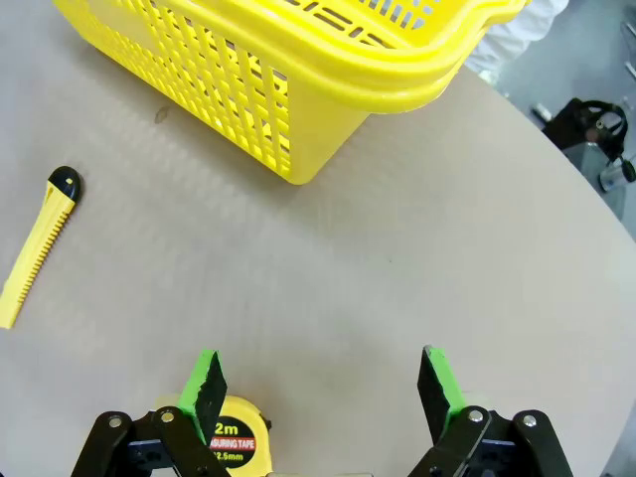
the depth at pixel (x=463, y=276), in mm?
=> That's 272mm.
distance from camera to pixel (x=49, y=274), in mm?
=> Estimated at 227mm.
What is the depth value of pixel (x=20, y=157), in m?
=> Looks like 0.238m.
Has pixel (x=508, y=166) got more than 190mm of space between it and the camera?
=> yes
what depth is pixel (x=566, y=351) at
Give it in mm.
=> About 275mm.
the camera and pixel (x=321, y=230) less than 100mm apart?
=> no
